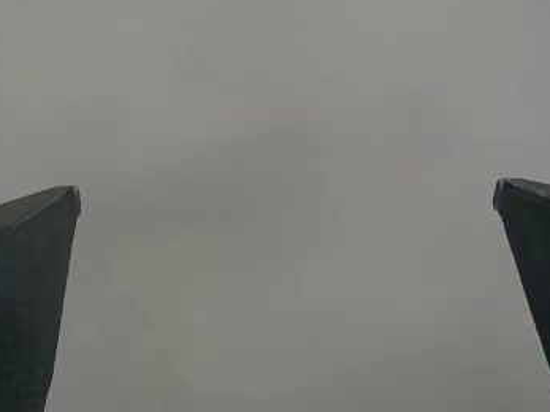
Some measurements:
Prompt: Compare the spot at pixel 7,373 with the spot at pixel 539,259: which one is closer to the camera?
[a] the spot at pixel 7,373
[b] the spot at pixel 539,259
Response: a

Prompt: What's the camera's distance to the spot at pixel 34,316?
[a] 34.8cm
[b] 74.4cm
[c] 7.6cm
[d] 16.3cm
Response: c

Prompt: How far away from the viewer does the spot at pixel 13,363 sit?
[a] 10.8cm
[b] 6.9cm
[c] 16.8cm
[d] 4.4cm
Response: b

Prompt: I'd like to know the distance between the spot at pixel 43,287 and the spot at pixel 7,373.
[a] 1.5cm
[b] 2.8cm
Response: a

